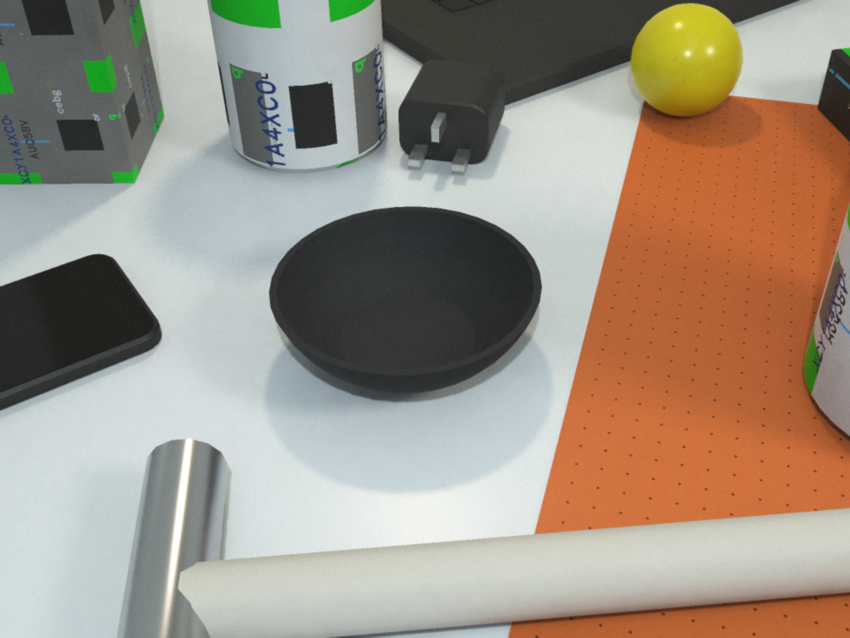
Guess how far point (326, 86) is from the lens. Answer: 473 millimetres
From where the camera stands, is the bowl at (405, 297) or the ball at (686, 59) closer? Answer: the bowl
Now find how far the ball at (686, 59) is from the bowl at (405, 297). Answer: 198 millimetres
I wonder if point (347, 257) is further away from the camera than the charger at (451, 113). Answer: no
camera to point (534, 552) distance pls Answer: 295 millimetres
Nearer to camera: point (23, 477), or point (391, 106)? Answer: point (23, 477)
